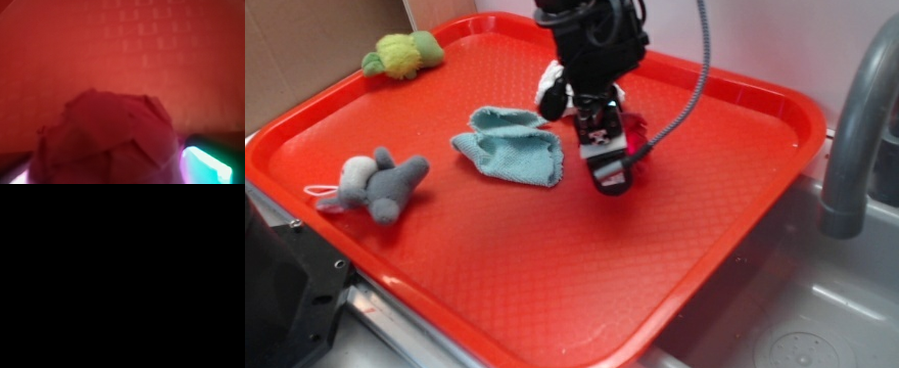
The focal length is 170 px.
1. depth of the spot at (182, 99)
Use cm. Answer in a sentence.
I'd estimate 7.6 cm.
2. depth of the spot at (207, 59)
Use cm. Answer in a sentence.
I'd estimate 7.9 cm.
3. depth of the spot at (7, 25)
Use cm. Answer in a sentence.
I'd estimate 8.3 cm.
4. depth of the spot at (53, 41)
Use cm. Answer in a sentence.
I'd estimate 8.1 cm.
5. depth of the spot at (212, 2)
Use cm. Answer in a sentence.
I'd estimate 8.5 cm.
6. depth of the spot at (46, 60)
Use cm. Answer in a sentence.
I'd estimate 7.9 cm.
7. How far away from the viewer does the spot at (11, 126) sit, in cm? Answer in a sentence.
That's 7.4 cm.
